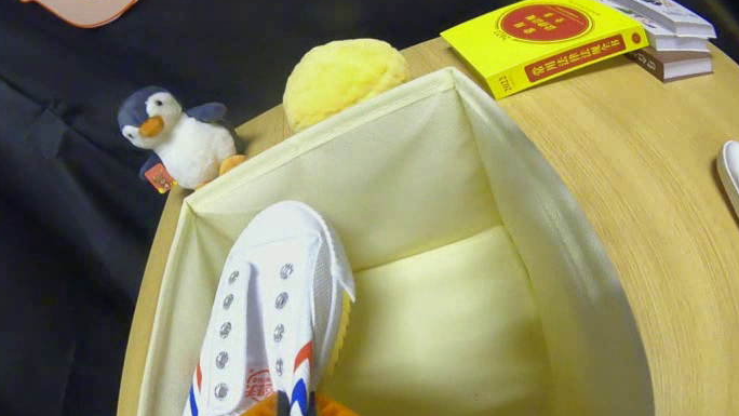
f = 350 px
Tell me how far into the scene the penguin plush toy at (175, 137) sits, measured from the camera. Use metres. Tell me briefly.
The camera is 0.471 m from the penguin plush toy at (175, 137).
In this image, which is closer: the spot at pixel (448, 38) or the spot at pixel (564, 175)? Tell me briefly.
The nearer one is the spot at pixel (564, 175).
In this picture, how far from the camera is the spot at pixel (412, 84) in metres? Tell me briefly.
That's 0.175 m.
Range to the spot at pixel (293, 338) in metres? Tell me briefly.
0.133 m from the camera.
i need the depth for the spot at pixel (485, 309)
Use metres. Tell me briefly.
Somewhere near 0.247 m.
